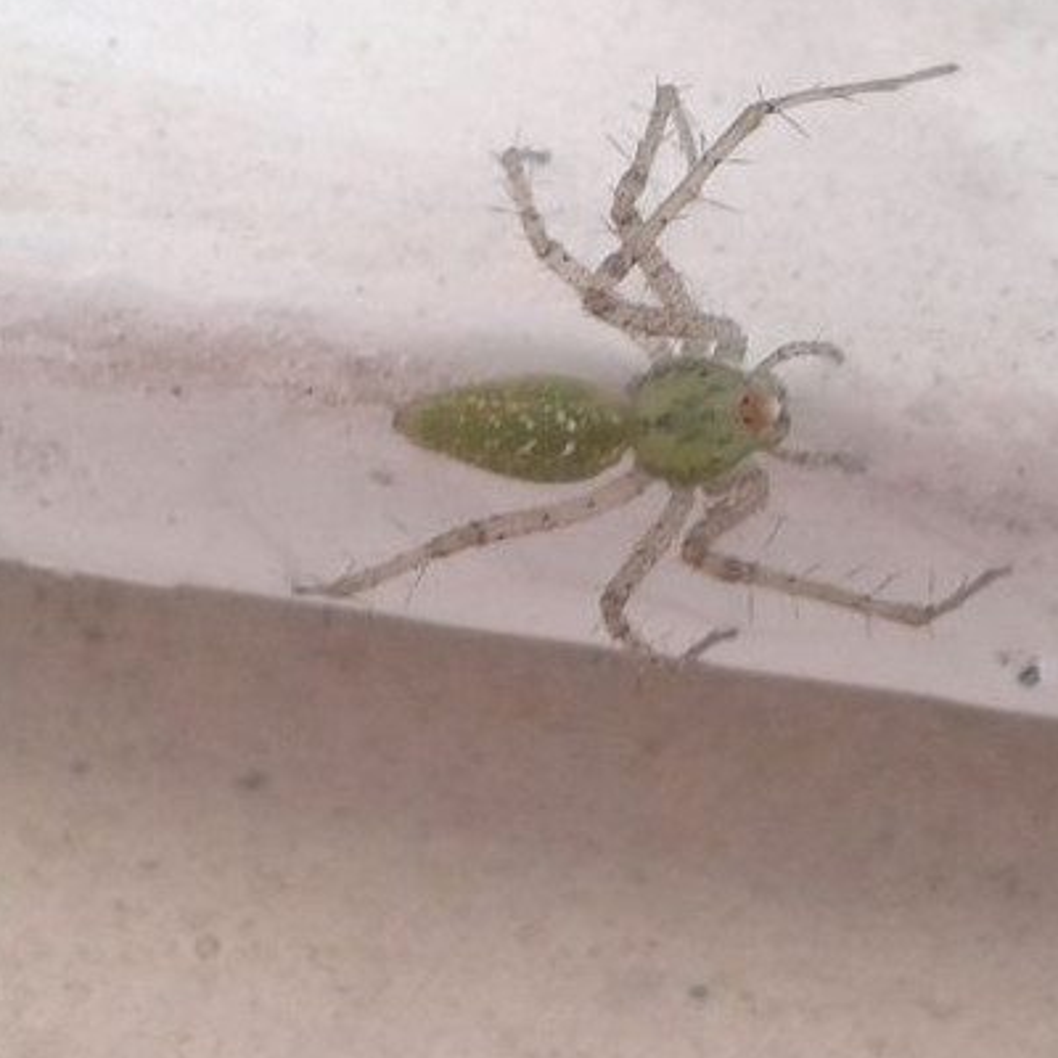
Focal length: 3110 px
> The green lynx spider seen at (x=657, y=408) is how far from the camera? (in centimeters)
The depth is 9.1 cm.
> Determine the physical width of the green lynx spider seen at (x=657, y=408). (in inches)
I'd put it at 0.6 in.
